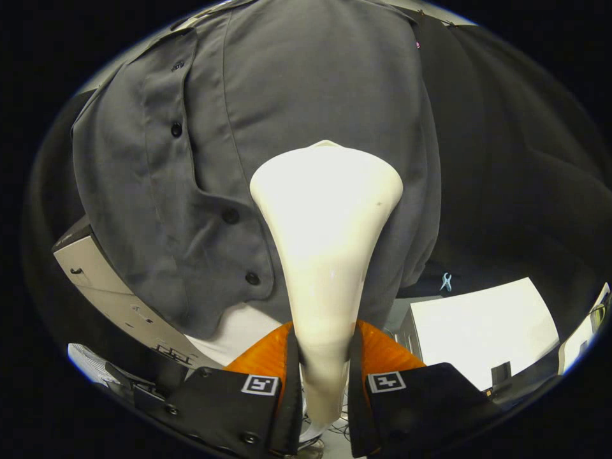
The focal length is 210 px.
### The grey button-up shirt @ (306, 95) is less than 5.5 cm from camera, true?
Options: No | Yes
No

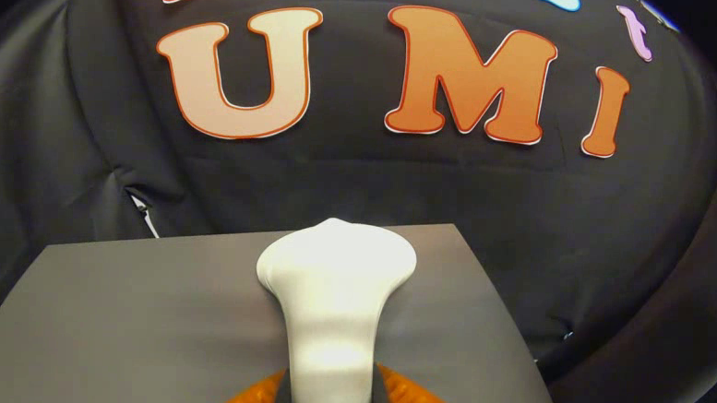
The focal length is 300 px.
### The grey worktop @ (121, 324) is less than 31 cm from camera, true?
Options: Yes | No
Yes

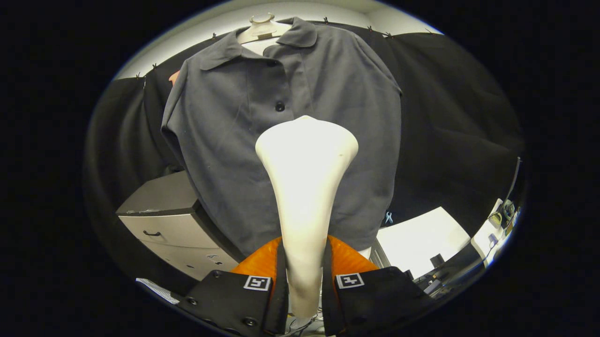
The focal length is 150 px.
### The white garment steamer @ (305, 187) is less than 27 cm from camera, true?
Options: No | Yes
Yes

